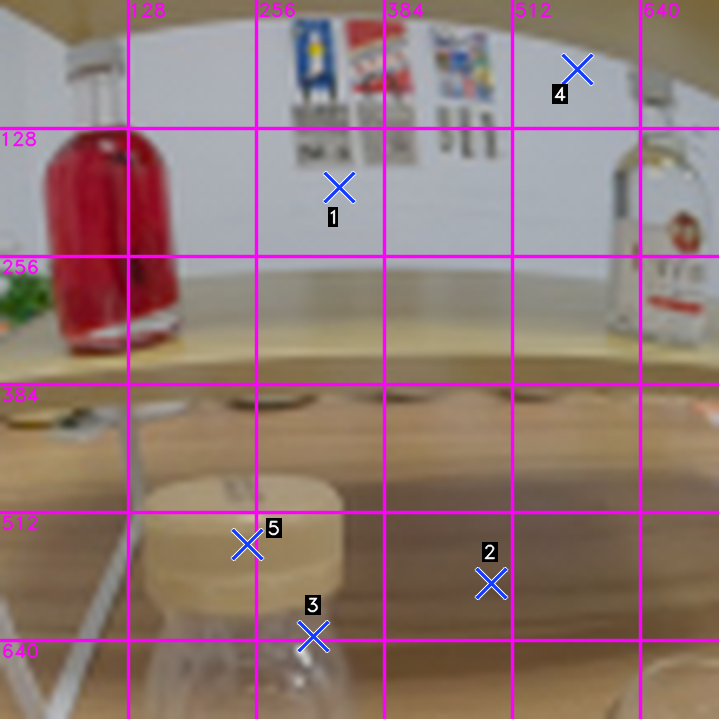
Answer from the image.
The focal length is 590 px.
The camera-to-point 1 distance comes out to 1.931m.
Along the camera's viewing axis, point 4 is 1.898m out.
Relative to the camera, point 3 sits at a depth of 0.087m.
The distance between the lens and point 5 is 0.079m.
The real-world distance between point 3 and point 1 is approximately 1.952m.
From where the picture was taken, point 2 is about 0.305m away.
